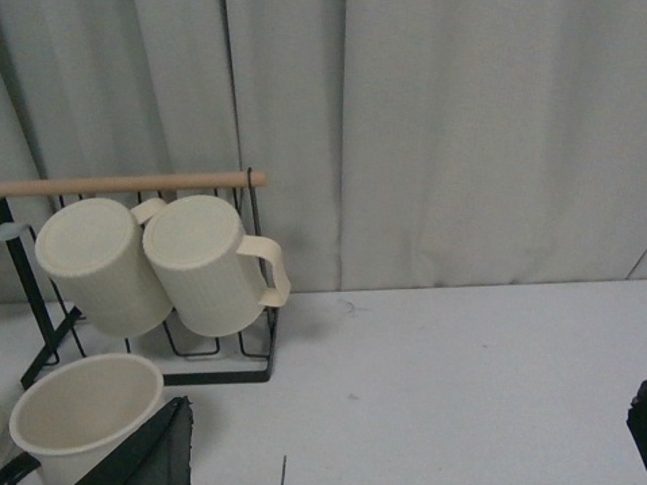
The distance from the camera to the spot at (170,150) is 513 millimetres.
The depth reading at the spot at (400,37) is 463 millimetres.
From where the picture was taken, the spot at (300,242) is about 579 millimetres away.
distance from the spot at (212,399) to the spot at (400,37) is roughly 353 millimetres
